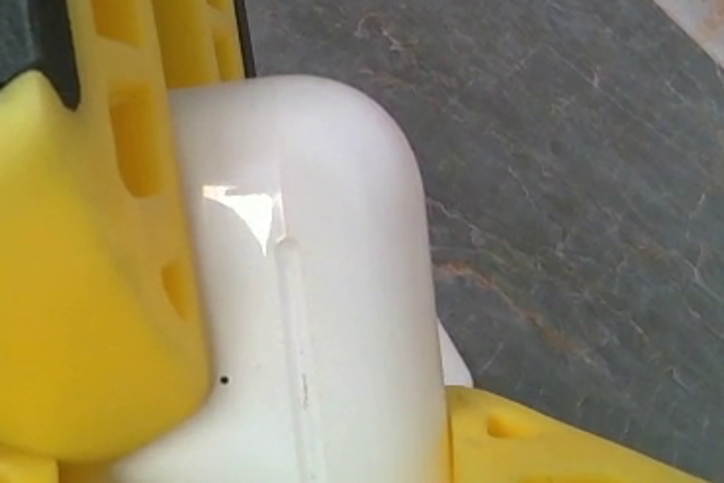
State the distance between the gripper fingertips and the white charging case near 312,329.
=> About 25 mm.
